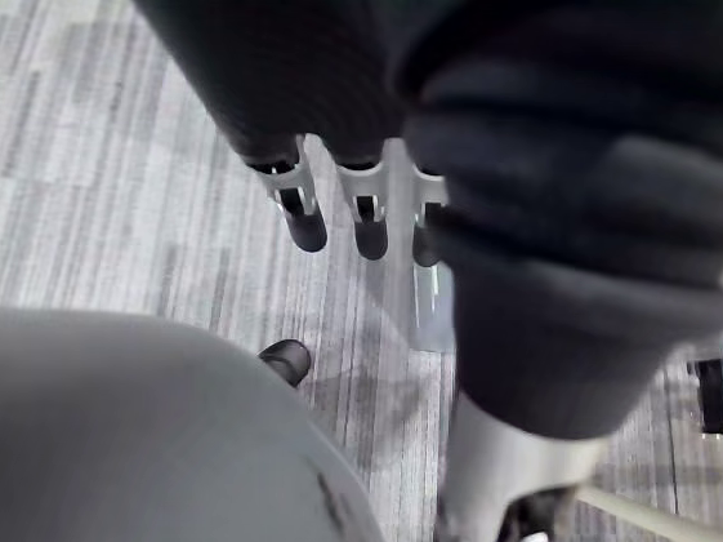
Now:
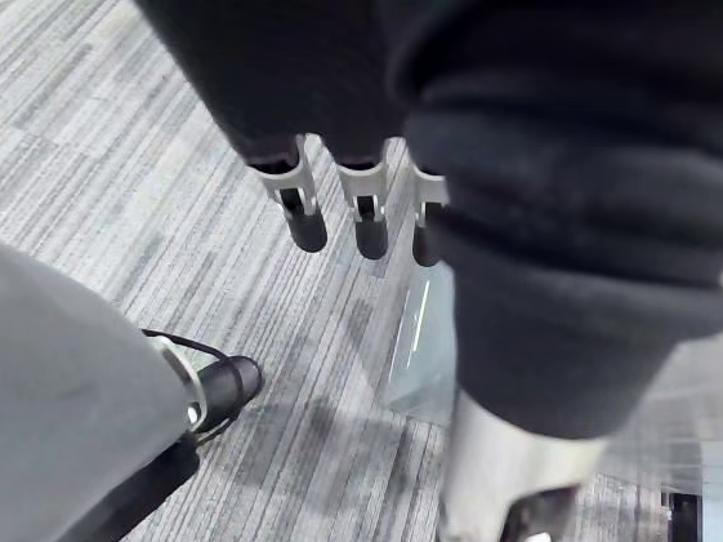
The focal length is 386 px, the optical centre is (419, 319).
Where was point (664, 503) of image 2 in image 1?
[690, 373]
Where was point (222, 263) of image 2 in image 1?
[237, 256]
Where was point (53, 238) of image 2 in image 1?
[82, 273]
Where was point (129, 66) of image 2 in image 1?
[81, 83]
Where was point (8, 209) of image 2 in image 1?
[32, 257]
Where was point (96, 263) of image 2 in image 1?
[128, 286]
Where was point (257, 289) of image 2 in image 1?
[276, 273]
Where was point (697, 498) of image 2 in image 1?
[721, 361]
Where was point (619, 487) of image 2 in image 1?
hidden
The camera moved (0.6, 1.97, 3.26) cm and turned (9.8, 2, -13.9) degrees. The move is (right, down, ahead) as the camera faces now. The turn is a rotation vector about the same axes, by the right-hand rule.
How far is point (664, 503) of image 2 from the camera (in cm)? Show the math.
In image 1: (690, 373)
Lens distortion: small
With the camera's turn undone = (690, 373) rotated by (-9.8, -2, 13.9) degrees = (655, 505)
Parallax in x = 655 - 664 = -9 px, too small to triangulate
Depth ≈ 63.4 cm
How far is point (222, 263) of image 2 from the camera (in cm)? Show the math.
In image 1: (237, 256)
Lens distortion: small
With the camera's turn undone = (237, 256) rotated by (-9.8, -2, 13.9) degrees = (237, 278)
Parallax in x = 237 - 222 = 15 px
Pixels from centre = 237 - 419 = -182 px
Depth = (focal length · move right - pixels from centre · move ahead) / parallax = (386 · 0.6 - (-182) · 3.26) / 15 = (231.6 - (-593.32)) / 15 = 824.92 / 15 = 55.0 cm
